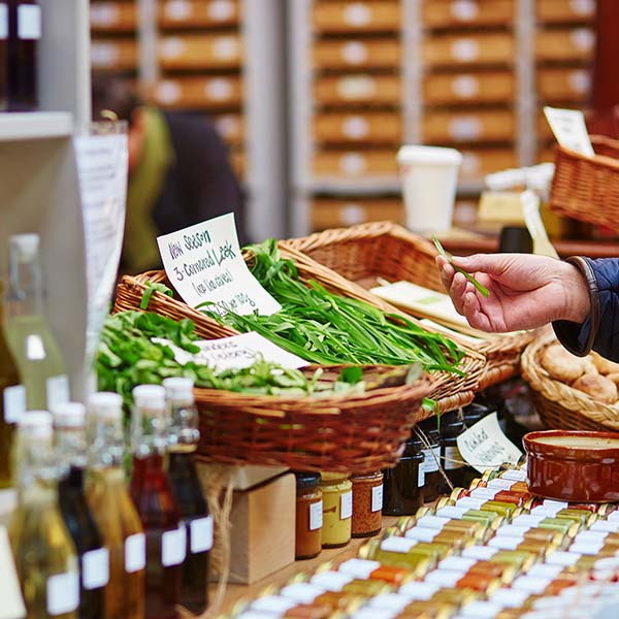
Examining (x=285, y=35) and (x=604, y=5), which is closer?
(x=604, y=5)

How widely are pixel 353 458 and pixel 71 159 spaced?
0.55 metres

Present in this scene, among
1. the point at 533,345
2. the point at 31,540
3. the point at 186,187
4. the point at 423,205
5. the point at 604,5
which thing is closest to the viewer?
the point at 31,540

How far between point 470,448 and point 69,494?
146 centimetres

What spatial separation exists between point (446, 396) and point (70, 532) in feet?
4.21

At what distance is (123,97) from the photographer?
795 centimetres

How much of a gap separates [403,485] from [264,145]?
29.0 feet

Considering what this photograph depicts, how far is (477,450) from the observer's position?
3.47m

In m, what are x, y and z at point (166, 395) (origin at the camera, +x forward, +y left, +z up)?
(2.29, 0.18, -0.11)

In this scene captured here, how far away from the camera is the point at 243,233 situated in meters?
8.79

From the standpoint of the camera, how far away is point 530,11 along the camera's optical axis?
11.1 metres

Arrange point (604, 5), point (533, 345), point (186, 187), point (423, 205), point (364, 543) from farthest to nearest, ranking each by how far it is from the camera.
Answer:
point (604, 5), point (186, 187), point (423, 205), point (533, 345), point (364, 543)

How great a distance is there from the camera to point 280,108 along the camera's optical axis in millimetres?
12246

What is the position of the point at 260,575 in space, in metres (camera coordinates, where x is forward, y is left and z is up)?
(2.63, 0.07, -0.38)

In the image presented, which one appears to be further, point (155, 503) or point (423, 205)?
point (423, 205)

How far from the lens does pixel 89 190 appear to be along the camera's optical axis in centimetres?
230

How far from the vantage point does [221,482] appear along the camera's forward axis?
2556 mm

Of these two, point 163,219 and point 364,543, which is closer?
point 364,543

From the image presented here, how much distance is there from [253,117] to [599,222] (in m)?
7.11

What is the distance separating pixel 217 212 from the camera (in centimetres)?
830

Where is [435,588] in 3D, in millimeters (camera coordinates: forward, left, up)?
(2399, -163, -361)

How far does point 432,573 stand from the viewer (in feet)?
8.18

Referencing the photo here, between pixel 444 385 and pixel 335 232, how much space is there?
101cm
